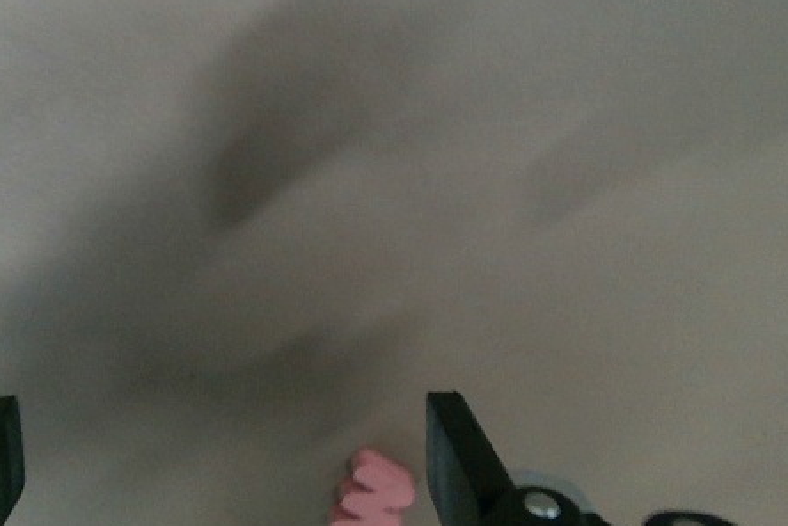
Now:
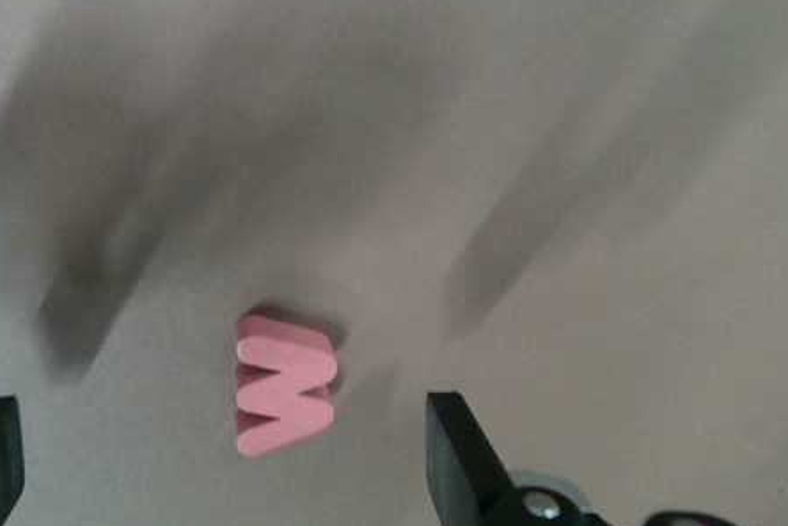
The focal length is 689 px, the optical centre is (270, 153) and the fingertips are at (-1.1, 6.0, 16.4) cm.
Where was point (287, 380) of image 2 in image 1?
[379, 498]
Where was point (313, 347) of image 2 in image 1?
[403, 483]
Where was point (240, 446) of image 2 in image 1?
out of view
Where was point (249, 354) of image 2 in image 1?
[360, 475]
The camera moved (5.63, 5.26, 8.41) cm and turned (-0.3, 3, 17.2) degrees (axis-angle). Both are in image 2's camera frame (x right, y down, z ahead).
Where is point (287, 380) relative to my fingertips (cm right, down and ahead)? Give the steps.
Same point in image 1: (379, 498)
Lens distortion: small
Without the rotation = (379, 498) rotated by (0.3, -3, -17.2) degrees = (438, 448)
Parallax in x = 438 - 287 = 151 px
Pixels from centre = 438 - 270 = 168 px
Depth = (focal length * move right - pixels from centre * move ahead) / parallax = (689 * 5.63 - 168 * 8.41) / 151 = (3879.07 - 1412.88) / 151 = 2466.19 / 151 = 16.3 cm
Right of the camera = (x - centre x) * depth / focal length = (287 - 270) * 16.3 / 689 = 0.4 cm
Down from the camera = (y - centre y) * depth / focal length = (380 - 153) * 16.3 / 689 = 5.4 cm
From the fingertips = (right, down, depth) - fingertips = (0.4, 5.4, 16.3) - (-1.1, 6.0, 16.4) = (1.5, -0.6, -0.1) cm
Between the fingers? yes
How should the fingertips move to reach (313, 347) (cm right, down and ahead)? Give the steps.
Same point in image 1: (403, 483)
Lens distortion: small
Without the rotation = (403, 483) rotated by (0.3, -3, -17.2) degrees = (456, 427)
Parallax in x = 456 - 313 = 143 px
Pixels from centre = 456 - 270 = 186 px
Depth = (focal length * move right - pixels from centre * move ahead) / parallax = (689 * 5.63 - 186 * 8.41) / 143 = (3879.07 - 1564.26) / 143 = 2314.81 / 143 = 16.2 cm
Right of the camera = (x - centre x) * depth / focal length = (313 - 270) * 16.2 / 689 = 1.0 cm
Down from the camera = (y - centre y) * depth / focal length = (347 - 153) * 16.2 / 689 = 4.6 cm
From the fingertips = (right, down, depth) - fingertips = (1.0, 4.6, 16.2) - (-1.1, 6.0, 16.4) = (2.1, -1.4, -0.2) cm
Between the fingers? maybe
